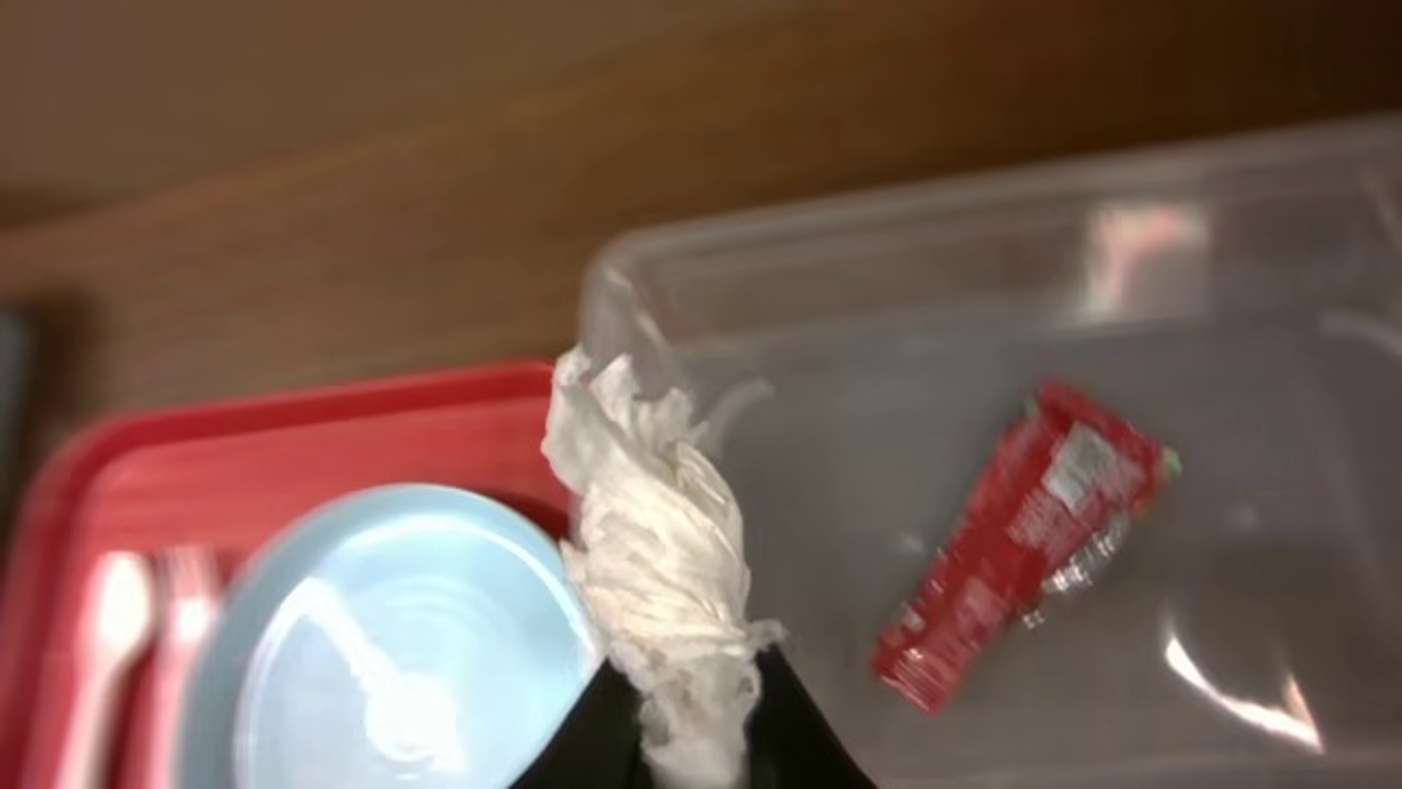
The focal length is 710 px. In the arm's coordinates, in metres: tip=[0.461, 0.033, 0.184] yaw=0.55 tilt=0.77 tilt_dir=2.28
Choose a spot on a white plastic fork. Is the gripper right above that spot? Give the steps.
White plastic fork: pixel (187, 562)
Where the gripper would land: (693, 652)
Offset right in the picture ≈ -0.265 m
Offset up in the picture ≈ 0.031 m
Picture right, in the arm's axes = (cos(yaw), sin(yaw)) = (cos(0.55), sin(0.55)) = (0.853, 0.523)
Picture up, in the arm's axes = (-sin(yaw), cos(yaw)) = (-0.523, 0.853)
Move = offset right × picture right + offset up × picture up = -0.265 × (0.853, 0.523) + 0.031 × (-0.523, 0.853) = (-0.242, -0.112) m
New position = tip + move = (0.461, 0.033) + (-0.242, -0.112) = (0.219, -0.079) m
Distance to move = √((-0.242)² + (-0.112)²) = 0.267 m
Lined up (within 0.02 m)? 0.267 ≥ 0.02, so no
